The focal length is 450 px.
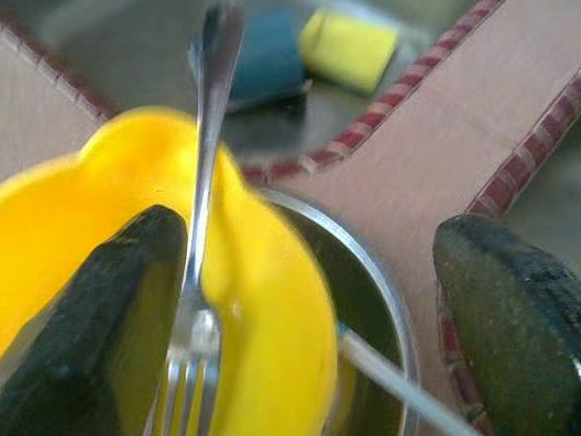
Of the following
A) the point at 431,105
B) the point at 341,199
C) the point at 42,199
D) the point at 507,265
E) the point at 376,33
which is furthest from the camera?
the point at 376,33

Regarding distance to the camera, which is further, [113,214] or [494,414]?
[113,214]

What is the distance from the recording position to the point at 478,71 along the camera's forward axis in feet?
0.88

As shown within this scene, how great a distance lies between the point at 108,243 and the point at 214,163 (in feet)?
0.29

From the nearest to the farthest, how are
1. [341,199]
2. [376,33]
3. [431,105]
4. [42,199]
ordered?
[42,199] → [341,199] → [431,105] → [376,33]

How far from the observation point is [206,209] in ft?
0.51

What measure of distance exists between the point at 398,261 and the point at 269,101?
0.929 feet

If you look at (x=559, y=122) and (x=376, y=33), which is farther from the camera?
(x=376, y=33)

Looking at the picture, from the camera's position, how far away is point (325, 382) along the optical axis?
130 mm

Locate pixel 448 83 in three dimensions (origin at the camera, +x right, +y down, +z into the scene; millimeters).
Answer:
(94, -81, 262)

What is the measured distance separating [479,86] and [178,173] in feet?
0.63

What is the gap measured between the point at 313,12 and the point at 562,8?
11.19 inches

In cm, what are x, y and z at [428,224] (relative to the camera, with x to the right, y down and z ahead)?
(6.8, 0.3, 21.9)

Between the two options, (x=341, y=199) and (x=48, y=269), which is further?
(x=341, y=199)

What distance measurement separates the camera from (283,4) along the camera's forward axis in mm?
521

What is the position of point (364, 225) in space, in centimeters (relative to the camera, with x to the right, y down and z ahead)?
(3.6, 0.3, 21.7)

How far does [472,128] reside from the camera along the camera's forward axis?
0.25 m

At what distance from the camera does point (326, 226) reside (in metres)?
0.20

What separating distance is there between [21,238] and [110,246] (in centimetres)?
8.3

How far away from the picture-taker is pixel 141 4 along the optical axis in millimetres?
514

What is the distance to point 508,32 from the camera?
0.28m

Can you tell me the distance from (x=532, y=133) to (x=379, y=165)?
91mm

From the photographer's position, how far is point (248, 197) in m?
0.16
